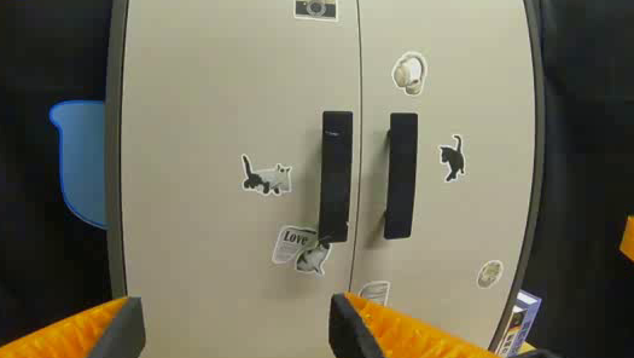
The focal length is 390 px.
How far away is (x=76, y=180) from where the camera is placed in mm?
698

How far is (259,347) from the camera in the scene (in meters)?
0.432

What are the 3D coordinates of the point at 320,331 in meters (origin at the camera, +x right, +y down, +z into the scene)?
(0.013, 0.213, 0.444)

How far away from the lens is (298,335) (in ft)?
1.439

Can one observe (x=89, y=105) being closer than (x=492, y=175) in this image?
No

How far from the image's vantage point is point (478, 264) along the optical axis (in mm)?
475

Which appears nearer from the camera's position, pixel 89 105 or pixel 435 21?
pixel 435 21

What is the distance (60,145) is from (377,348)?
31.49 inches

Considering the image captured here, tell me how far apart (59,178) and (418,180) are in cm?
70.2

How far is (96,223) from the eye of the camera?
0.721 meters

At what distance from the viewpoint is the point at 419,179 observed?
1.423 ft

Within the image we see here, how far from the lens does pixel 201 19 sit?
0.354 m

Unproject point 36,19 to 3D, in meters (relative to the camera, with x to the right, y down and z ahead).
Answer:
(-0.607, -0.384, 0.614)

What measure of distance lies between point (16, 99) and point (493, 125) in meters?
0.894

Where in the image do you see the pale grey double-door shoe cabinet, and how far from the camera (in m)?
[238, 309], 0.416 m

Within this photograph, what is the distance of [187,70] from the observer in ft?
1.177

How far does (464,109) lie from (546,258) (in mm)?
858
